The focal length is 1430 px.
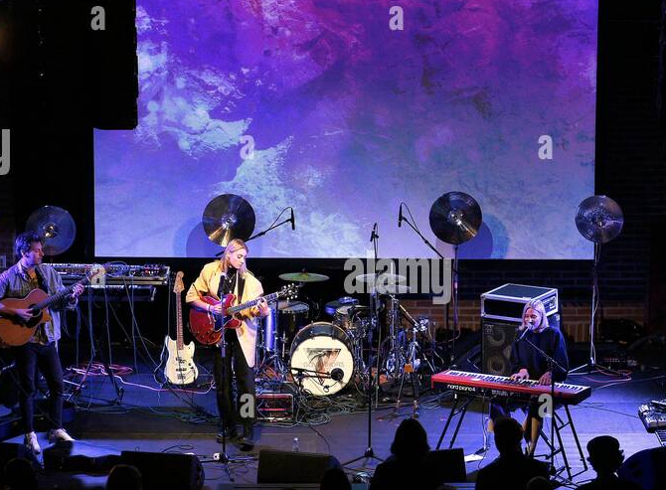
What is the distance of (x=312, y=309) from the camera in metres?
14.0

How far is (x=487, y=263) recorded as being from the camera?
1492 centimetres

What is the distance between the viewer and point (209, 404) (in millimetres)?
13036

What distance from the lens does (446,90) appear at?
47.7 ft

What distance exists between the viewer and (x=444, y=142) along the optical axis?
14.6 m

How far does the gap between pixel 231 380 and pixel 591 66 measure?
5.31 metres

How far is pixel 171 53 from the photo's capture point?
1458 centimetres

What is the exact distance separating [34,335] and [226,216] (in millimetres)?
2646

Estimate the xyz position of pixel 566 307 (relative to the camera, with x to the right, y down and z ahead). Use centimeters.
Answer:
(243, 65, 1485)

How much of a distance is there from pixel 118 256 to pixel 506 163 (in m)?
4.10

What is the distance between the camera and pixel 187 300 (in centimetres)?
1180

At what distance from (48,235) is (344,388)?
296 centimetres

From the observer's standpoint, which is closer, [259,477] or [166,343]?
[259,477]

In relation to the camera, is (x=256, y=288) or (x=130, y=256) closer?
(x=256, y=288)

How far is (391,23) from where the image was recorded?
14475mm

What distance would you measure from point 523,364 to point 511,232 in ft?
12.6

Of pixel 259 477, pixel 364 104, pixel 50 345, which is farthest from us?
pixel 364 104

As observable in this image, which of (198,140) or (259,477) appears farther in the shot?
(198,140)

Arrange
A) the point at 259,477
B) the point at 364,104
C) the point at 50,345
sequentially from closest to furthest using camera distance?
the point at 259,477
the point at 50,345
the point at 364,104

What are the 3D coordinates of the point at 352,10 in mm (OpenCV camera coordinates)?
(197, -2342, 14499)

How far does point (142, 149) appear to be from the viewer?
14747 millimetres

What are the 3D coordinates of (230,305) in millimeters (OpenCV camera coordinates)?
(-827, 489, 11579)

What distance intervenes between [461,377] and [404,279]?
366 centimetres
